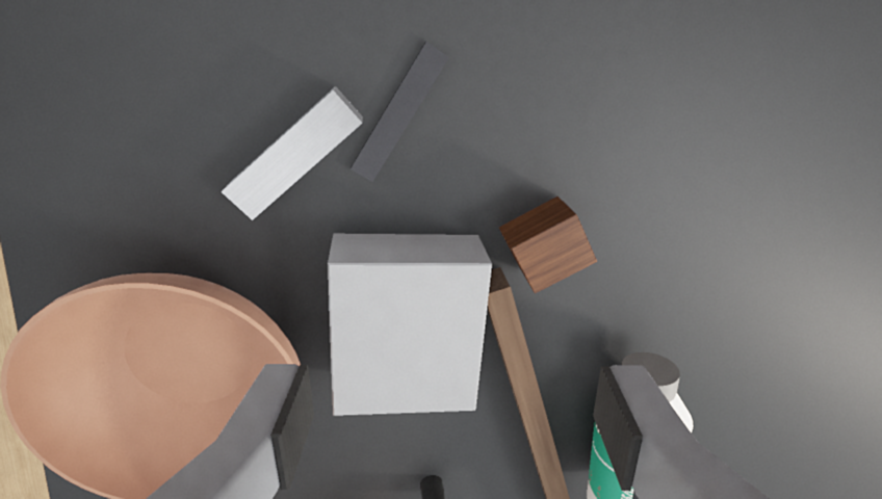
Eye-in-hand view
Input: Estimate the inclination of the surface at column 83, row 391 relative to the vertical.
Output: roughly 46°
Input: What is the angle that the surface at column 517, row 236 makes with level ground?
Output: roughly 90°
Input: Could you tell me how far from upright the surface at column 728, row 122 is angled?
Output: roughly 90°
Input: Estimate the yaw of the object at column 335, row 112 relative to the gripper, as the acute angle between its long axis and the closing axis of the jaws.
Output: roughly 39°
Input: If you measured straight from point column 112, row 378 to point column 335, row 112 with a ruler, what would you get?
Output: roughly 18.4 centimeters
